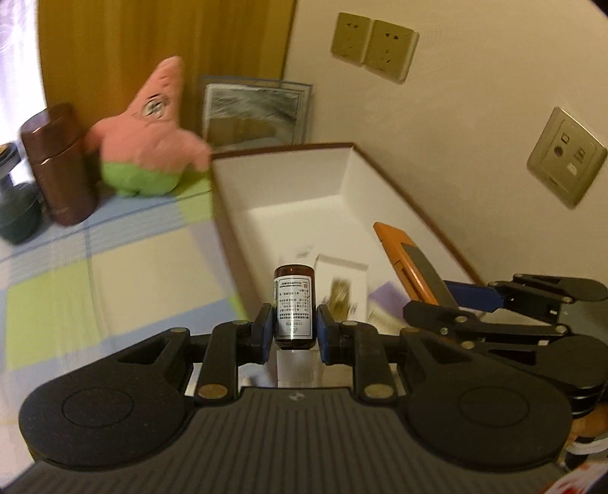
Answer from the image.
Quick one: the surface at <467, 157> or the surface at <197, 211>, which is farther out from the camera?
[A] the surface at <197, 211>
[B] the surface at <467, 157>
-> A
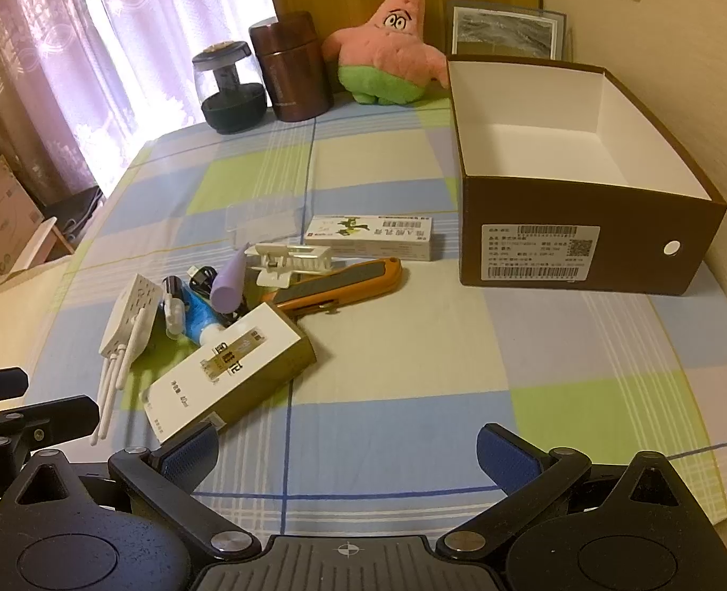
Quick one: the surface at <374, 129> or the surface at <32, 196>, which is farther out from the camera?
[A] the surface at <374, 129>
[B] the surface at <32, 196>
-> B
